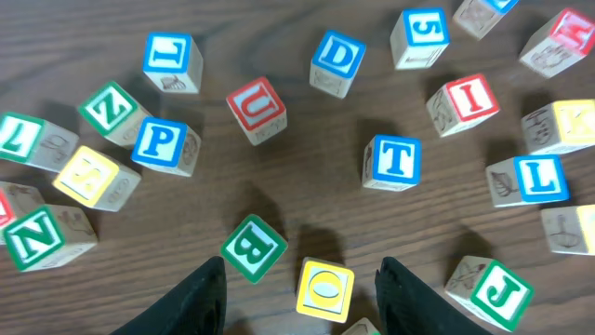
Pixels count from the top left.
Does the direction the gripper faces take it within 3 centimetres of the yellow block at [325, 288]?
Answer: no
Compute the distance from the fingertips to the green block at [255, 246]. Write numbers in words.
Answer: nine centimetres
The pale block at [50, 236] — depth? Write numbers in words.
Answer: eighteen centimetres
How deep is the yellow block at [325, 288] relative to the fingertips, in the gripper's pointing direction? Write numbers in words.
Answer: five centimetres
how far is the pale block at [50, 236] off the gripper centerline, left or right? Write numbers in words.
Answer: left: fifteen centimetres
